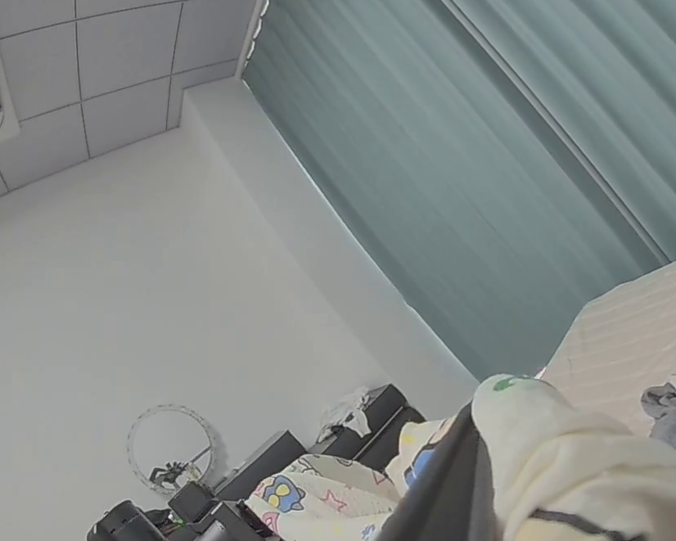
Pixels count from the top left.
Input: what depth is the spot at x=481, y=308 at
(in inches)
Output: Estimated at 92 in.
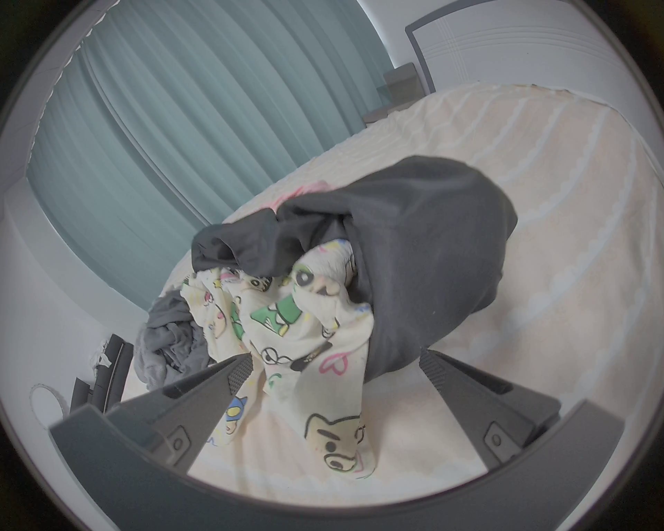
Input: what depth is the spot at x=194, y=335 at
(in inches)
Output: Estimated at 9 in.
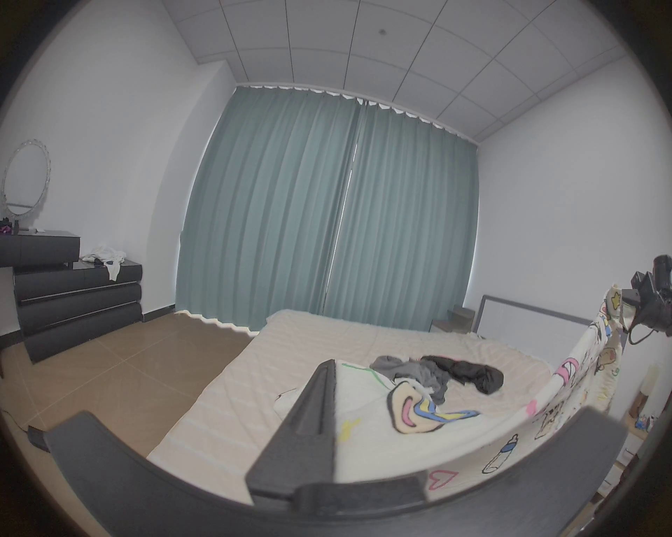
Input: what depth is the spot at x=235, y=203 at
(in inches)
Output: Estimated at 65 in.
